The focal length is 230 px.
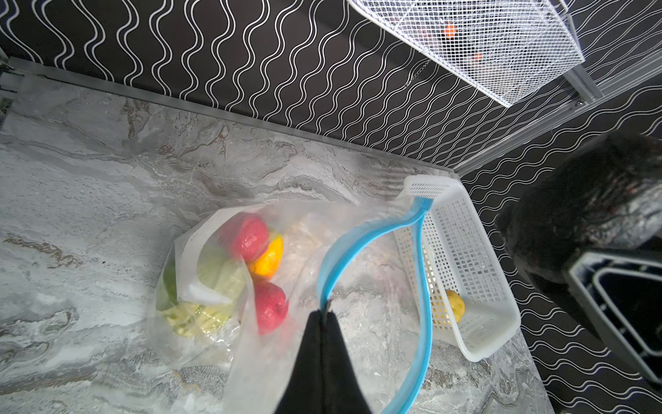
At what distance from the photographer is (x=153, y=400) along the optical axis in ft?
0.871

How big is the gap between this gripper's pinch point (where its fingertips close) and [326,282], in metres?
0.016

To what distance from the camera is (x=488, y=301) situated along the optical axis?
0.576 metres

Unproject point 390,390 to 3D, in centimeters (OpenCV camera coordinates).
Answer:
(11.8, 33.2, 41.6)

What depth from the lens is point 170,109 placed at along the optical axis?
0.408 m

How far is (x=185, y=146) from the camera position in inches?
15.66

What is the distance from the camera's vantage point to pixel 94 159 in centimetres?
32.4

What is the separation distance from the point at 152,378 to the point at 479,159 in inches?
41.60

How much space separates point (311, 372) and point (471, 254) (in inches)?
26.81

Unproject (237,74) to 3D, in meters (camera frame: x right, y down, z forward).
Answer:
(-0.165, -0.208, 0.434)

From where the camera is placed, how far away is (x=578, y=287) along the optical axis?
0.396 feet

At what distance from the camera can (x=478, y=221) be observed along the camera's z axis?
60.8 cm

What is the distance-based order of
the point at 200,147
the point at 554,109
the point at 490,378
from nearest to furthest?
the point at 200,147 → the point at 490,378 → the point at 554,109

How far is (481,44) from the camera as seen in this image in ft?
1.010

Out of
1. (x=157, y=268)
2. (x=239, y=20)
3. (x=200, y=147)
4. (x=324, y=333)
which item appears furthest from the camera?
(x=200, y=147)

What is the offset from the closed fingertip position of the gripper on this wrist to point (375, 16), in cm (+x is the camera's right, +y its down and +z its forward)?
(5.5, -22.7, 15.2)

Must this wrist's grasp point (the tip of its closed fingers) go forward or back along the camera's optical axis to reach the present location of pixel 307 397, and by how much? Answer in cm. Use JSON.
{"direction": "back", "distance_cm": 3.6}

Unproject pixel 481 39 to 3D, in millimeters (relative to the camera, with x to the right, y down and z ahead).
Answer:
(206, -188, 303)

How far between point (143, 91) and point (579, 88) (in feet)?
3.221

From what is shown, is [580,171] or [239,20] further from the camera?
[239,20]

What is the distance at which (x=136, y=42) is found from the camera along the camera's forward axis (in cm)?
35.6

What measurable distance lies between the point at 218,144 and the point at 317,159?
0.215 metres

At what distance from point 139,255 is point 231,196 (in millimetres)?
147

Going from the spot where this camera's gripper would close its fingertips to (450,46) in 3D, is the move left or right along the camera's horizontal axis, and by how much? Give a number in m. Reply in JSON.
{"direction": "right", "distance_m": 0.162}

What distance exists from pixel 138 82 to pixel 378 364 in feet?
2.102

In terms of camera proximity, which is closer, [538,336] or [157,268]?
[157,268]
